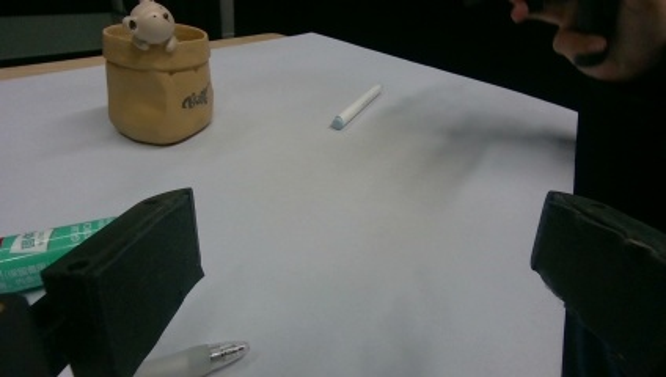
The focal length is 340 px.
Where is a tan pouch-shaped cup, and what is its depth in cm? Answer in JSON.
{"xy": [157, 80], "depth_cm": 25.0}
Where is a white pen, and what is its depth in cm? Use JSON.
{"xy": [195, 362], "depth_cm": 14.2}
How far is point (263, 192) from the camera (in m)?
0.245
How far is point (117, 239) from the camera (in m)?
0.064
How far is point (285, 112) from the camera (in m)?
0.366
